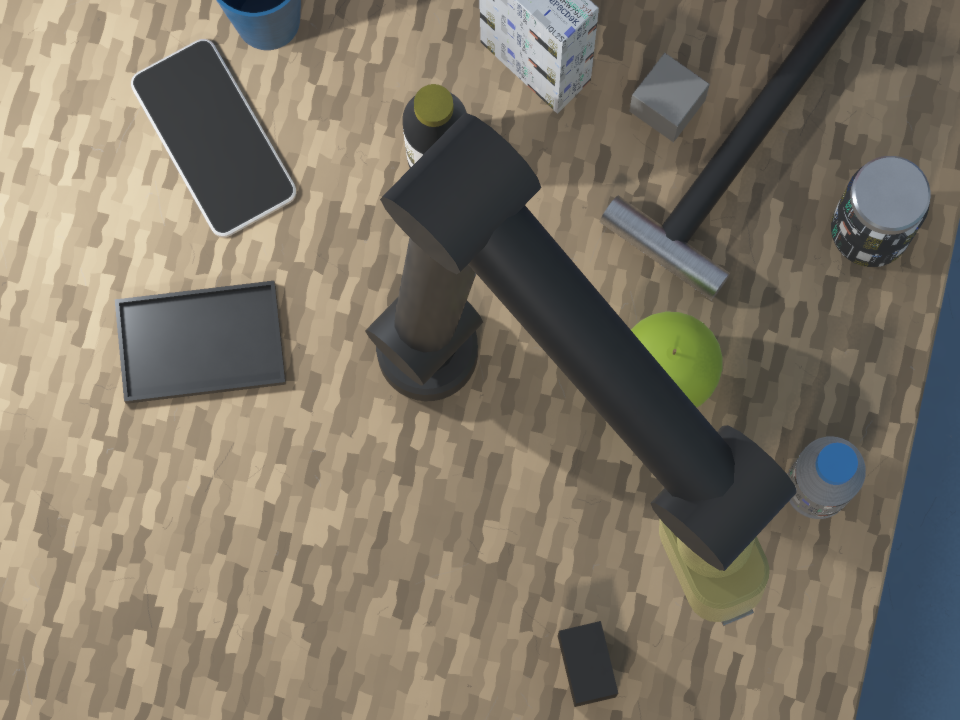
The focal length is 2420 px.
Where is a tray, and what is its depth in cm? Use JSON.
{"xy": [200, 342], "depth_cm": 194.8}
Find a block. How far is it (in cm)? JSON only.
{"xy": [587, 664], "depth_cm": 185.1}
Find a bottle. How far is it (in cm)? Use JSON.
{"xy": [826, 477], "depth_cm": 180.6}
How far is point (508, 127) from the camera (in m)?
1.986
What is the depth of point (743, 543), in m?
1.486
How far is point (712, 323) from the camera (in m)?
1.951
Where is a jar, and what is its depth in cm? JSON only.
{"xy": [880, 211], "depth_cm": 185.3}
